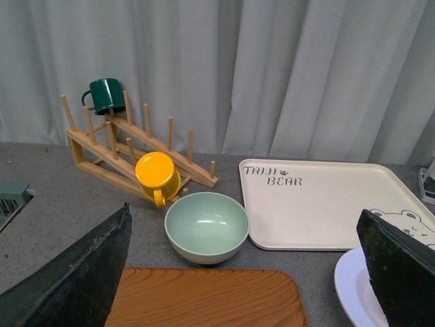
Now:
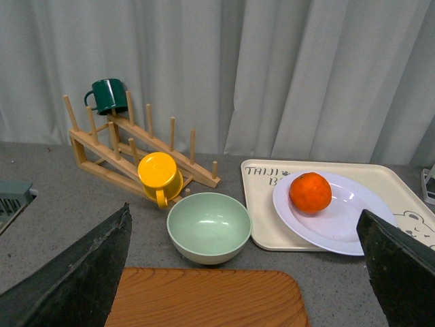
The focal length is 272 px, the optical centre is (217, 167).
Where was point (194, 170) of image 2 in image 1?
[192, 170]
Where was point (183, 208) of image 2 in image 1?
[181, 207]
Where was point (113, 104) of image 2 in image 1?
[111, 104]
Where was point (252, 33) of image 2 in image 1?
[249, 32]
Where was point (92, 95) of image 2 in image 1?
[89, 94]
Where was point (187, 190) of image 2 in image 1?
[185, 190]
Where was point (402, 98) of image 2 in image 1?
[399, 97]
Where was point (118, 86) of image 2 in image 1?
[116, 85]
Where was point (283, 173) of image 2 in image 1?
[281, 172]
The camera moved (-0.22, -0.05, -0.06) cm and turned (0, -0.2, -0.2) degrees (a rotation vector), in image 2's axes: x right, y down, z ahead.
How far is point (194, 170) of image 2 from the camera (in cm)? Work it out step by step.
In image 1: (192, 170)
Lens distortion: small
With the camera's turn undone = (192, 170) rotated by (0, 0.2, 0.2) degrees = (193, 170)
Shift in x = 193 - 194 = -1 px, too small to triangulate
Depth: about 60.9 cm
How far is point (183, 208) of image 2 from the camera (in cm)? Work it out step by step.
In image 1: (181, 207)
Lens distortion: small
With the camera's turn undone = (181, 207) rotated by (0, 0.2, 0.2) degrees = (182, 207)
Shift in x = 182 - 183 = -1 px, too small to triangulate
Depth: about 47.4 cm
